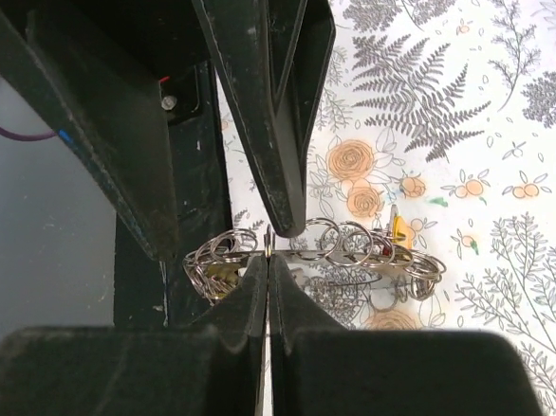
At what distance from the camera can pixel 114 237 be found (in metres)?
0.371

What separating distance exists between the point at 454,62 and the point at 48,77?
1.075 feet

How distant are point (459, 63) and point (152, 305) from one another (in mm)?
343

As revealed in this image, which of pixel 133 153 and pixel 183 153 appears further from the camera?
pixel 183 153

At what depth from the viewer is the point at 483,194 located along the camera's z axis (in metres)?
0.277

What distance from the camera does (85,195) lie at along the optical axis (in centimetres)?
40.7

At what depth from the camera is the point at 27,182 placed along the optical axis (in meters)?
0.447

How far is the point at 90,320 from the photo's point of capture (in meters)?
0.342

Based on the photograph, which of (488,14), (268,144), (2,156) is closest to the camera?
(268,144)

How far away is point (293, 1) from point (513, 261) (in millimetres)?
234

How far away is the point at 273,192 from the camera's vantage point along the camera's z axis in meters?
0.103

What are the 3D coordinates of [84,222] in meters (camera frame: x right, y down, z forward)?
(-0.206, 0.015, 0.392)

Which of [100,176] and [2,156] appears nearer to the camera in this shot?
[100,176]

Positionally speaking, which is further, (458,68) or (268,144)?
(458,68)

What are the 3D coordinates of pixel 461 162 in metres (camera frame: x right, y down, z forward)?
(0.143, -0.035, 0.292)

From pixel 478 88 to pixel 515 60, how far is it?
38 millimetres

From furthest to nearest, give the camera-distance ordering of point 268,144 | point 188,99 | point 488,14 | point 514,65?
point 188,99, point 488,14, point 514,65, point 268,144

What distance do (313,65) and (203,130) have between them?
0.910 feet

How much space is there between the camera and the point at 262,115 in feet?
0.309

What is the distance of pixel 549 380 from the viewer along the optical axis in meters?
0.222

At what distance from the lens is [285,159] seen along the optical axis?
0.103 metres

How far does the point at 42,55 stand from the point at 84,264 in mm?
319

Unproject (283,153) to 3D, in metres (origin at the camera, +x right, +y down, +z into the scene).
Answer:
(0.001, -0.015, 0.102)
